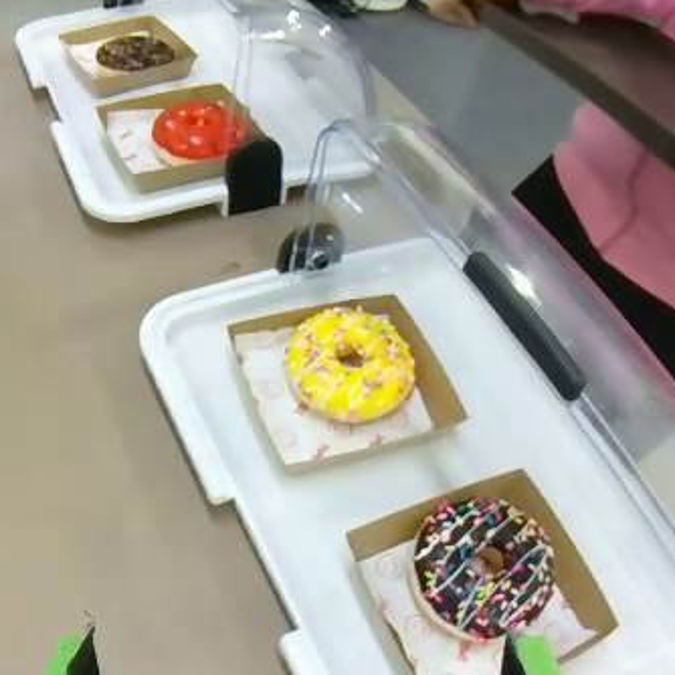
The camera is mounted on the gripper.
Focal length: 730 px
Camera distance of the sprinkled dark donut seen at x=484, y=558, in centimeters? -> Depth: 44 centimeters.
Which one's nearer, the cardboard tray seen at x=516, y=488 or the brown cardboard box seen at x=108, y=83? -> The cardboard tray, by the look of it.
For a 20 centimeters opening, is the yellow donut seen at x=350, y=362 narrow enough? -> yep
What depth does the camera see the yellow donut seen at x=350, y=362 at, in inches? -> 21 inches or so.
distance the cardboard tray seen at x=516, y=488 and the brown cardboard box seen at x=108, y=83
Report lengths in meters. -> Best guess: 0.61 meters.
